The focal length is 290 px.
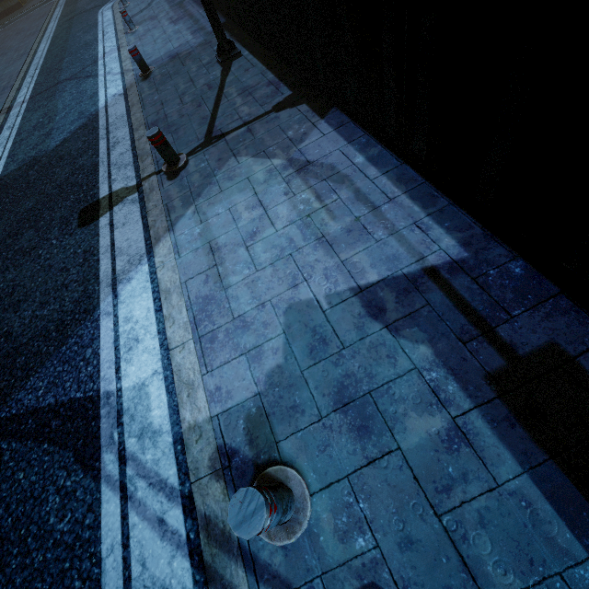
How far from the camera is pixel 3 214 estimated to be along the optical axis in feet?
19.5

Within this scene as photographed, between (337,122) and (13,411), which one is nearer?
(13,411)

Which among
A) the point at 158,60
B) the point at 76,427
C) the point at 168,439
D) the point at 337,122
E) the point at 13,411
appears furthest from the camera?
the point at 158,60

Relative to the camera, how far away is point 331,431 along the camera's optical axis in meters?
2.25

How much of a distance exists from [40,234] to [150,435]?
4.57 metres

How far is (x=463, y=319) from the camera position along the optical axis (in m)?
2.38

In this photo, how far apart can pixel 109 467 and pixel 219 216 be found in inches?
117

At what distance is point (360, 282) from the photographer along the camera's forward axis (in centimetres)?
283

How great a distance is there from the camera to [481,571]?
167 cm

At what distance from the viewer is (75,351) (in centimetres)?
346

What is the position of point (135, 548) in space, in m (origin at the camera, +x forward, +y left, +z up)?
(2.24, 1.21, -1.93)

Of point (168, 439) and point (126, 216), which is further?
point (126, 216)

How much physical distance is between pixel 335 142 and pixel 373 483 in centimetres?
393

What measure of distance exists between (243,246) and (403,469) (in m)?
2.70

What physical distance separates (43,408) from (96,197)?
12.0 ft

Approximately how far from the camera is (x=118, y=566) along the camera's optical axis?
2.21 m

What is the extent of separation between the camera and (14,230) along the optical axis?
17.9 ft

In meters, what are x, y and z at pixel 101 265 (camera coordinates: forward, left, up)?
(4.15, 2.72, 0.41)

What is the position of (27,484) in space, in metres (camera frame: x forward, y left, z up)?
(2.77, 2.52, -1.79)

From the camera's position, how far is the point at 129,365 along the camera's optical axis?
10.3 ft

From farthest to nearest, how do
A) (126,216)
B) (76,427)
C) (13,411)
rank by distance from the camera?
(126,216), (13,411), (76,427)

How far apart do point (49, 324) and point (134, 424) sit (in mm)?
2178

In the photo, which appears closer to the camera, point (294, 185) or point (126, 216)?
point (294, 185)
